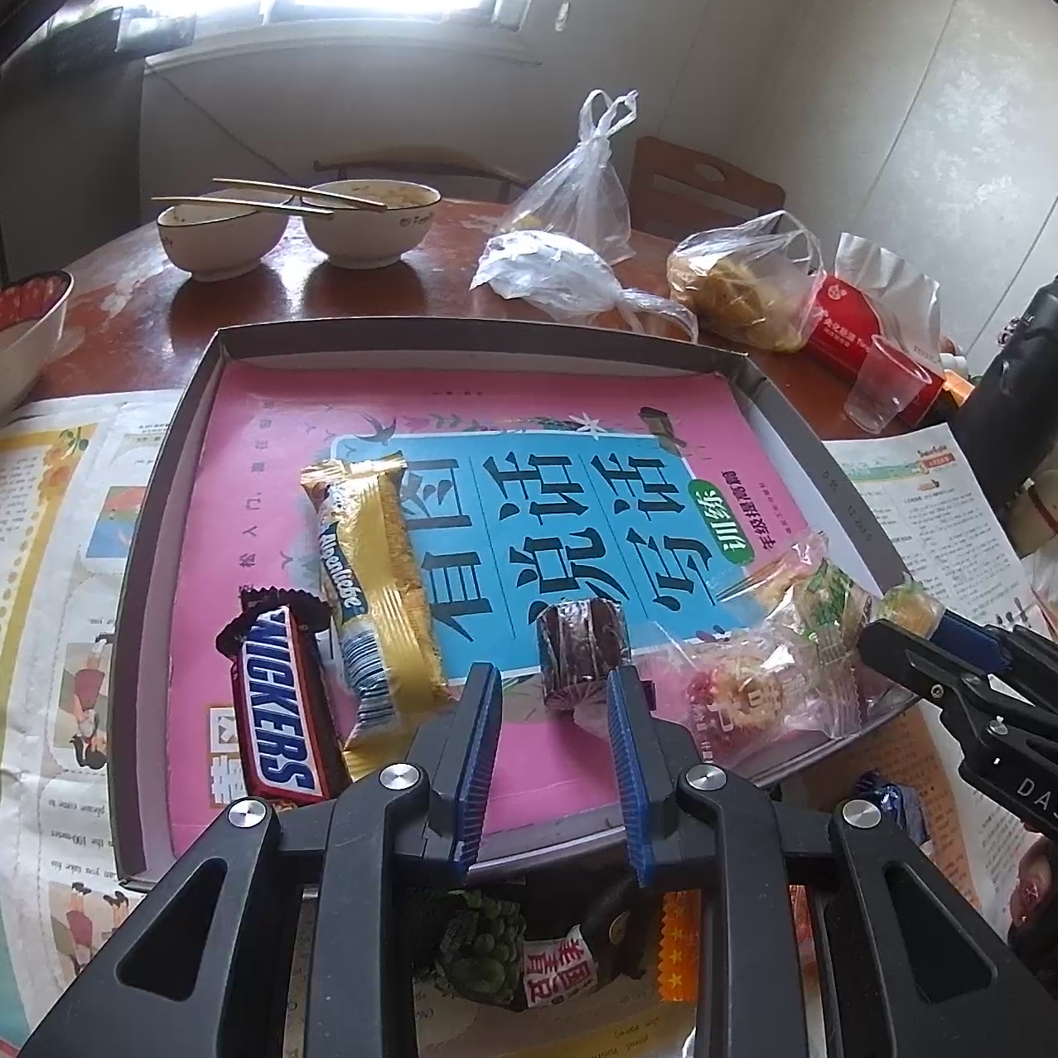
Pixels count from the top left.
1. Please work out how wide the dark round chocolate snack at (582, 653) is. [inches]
1.1 inches.
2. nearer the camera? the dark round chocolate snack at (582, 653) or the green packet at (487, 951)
The green packet.
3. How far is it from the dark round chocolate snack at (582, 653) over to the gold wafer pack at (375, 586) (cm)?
6.2 centimeters.
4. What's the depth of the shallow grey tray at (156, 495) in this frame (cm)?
13.1 centimeters.
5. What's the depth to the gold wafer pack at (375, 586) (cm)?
14.0 centimeters.
